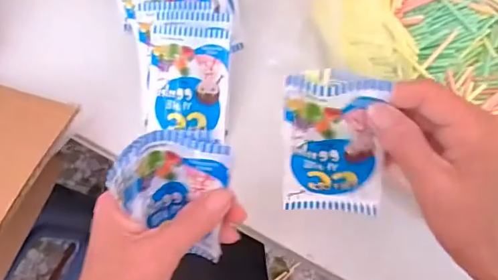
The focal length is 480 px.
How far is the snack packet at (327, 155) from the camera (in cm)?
30.5
